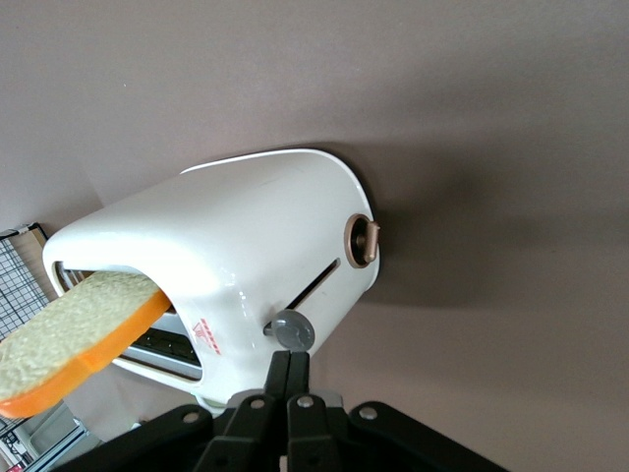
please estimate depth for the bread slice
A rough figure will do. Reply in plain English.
Seen from the camera, the bread slice lies at a depth of 22 cm.
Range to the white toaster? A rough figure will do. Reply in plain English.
From the viewpoint of this photo, the white toaster is 20 cm away.
